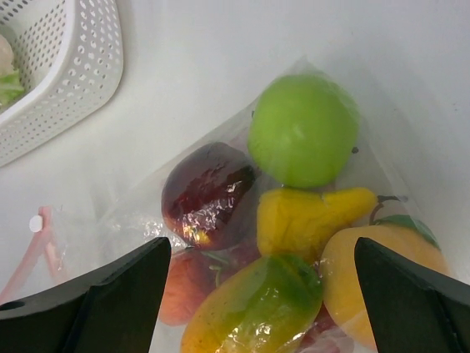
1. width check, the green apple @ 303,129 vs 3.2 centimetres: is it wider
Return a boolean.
True
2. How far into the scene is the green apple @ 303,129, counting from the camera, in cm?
20.0 centimetres
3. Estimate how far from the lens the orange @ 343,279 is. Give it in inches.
7.1 inches
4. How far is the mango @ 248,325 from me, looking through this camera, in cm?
18.1 centimetres
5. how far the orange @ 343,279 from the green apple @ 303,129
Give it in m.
0.092 metres
